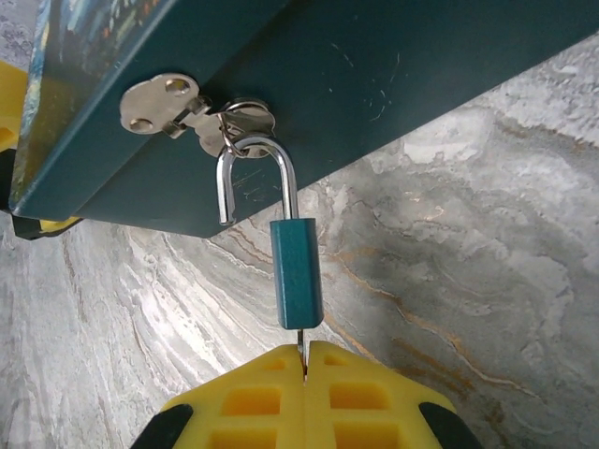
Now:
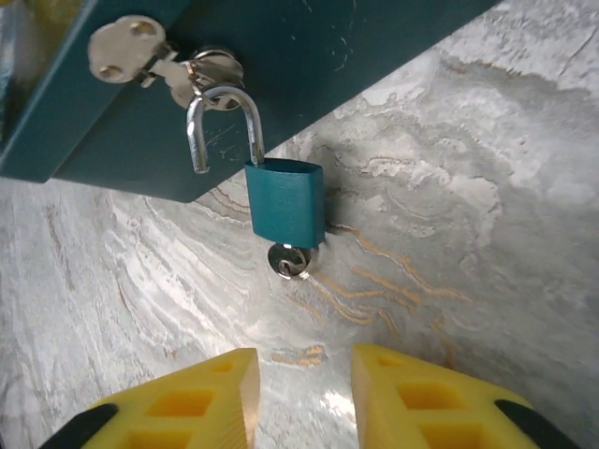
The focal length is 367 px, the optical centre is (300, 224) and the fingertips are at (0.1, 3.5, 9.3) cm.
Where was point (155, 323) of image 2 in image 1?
[171, 369]
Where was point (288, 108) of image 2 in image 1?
[318, 154]
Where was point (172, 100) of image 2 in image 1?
[201, 148]
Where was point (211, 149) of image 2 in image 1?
[236, 192]
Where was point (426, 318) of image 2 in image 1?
[481, 409]
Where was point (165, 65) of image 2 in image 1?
[196, 118]
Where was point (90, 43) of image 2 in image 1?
[123, 99]
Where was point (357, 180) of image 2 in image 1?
[398, 242]
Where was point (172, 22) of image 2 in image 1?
[207, 79]
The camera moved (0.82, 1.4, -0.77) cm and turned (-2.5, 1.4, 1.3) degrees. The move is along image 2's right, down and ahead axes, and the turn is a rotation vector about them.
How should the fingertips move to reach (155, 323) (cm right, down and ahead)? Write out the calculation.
Match in image 1: (171, 369)
Lens distortion: small
Corrected for the turn = (171, 369) rotated by (2.5, -1.4, -1.3) degrees = (166, 355)
Disparity in y = 355 − 323 = 32 px
Pixels from centre = 355 − 224 = 131 px
Depth = (focal length × move down − pixels from centre × move ahead) ÷ disparity = (367 × 1.4 − 131 × (-0.77)) ÷ 32 = (513.8 − (-100.87)) ÷ 32 = 614.67 ÷ 32 = 19.2 cm
Right of the camera = (x − centre x) × depth ÷ focal length = (155 − 300) × 19.2 ÷ 367 = -7.6 cm
Down from the camera = (y − centre y) × depth ÷ focal length = (323 − 224) × 19.2 ÷ 367 = 5.2 cm
Offset = (right, down, depth) − fingertips = (-7.6, 5.2, 19.2) − (0.1, 3.5, 9.3) = (-7.7, 1.7, 9.9) cm
Between the fingers? no
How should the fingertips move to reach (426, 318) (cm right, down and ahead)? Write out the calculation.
Match in image 1: (481, 409)
Lens distortion: small
Corrected for the turn = (481, 409) rotated by (2.5, -1.4, -1.3) degrees = (470, 383)
Disparity in y = 383 − 318 = 65 px
Pixels from centre = 383 − 224 = 159 px
Depth = (focal length × move down − pixels from centre × move ahead) ÷ disparity = (367 × 1.4 − 159 × (-0.77)) ÷ 65 = (513.8 − (-122.43)) ÷ 65 = 636.23 ÷ 65 = 9.8 cm
Right of the camera = (x − centre x) × depth ÷ focal length = (426 − 300) × 9.8 ÷ 367 = 3.4 cm
Down from the camera = (y − centre y) × depth ÷ focal length = (318 − 224) × 9.8 ÷ 367 = 2.5 cm
Offset = (right, down, depth) − fingertips = (3.4, 2.5, 9.8) − (0.1, 3.5, 9.3) = (3.3, -1.0, 0.5) cm
Between the fingers? maybe
